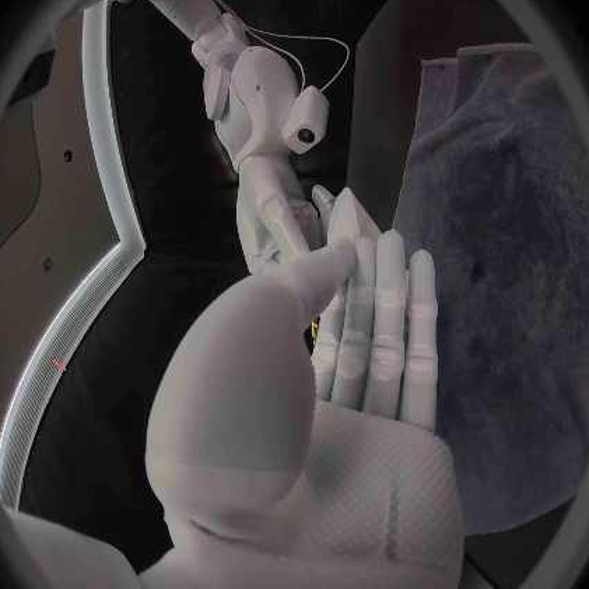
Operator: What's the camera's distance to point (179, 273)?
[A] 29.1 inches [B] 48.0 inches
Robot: B
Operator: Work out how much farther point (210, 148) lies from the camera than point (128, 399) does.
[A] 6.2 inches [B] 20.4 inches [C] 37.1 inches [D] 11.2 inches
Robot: D
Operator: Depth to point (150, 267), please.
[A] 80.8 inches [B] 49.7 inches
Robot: B
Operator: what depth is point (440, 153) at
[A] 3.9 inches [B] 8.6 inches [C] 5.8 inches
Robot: C
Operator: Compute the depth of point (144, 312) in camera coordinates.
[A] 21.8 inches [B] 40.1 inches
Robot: B
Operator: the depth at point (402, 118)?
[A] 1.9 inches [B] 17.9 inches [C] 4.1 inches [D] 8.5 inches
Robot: D
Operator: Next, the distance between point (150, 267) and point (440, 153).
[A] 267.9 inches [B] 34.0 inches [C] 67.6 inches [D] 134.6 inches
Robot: C
